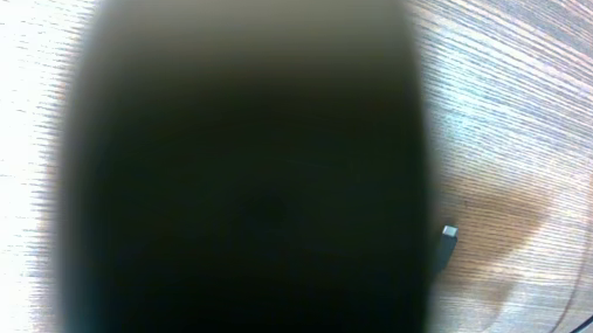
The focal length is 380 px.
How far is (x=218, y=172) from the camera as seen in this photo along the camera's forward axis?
0.537 feet

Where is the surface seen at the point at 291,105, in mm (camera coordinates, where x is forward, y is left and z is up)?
(164, 2, 26)

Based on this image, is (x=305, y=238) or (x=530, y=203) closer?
(x=305, y=238)

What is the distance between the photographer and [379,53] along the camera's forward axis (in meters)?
0.170

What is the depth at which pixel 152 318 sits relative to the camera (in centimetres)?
18.3

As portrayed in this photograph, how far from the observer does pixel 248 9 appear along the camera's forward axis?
0.465 feet

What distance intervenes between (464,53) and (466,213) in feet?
0.322

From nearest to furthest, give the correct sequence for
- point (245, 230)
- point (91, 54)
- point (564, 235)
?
point (91, 54)
point (245, 230)
point (564, 235)

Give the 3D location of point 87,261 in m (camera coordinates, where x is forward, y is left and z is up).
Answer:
(0.157, 0.090, -0.041)

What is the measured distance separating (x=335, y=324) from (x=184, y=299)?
9.5 cm

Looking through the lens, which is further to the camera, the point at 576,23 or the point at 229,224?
the point at 576,23

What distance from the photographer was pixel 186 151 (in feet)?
0.506

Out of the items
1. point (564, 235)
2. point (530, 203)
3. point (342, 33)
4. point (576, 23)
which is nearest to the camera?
point (342, 33)

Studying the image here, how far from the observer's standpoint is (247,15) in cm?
14.2

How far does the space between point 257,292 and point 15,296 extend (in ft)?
0.361

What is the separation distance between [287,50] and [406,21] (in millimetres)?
56

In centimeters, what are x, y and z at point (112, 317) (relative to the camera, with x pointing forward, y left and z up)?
(17.3, 8.7, -7.1)

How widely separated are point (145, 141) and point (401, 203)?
5.43 inches

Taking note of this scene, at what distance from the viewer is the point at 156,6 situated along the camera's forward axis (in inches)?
5.10

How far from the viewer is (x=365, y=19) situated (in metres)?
0.161

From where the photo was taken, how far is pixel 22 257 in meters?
0.148

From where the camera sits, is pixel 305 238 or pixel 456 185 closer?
pixel 305 238

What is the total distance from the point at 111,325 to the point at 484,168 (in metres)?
0.215
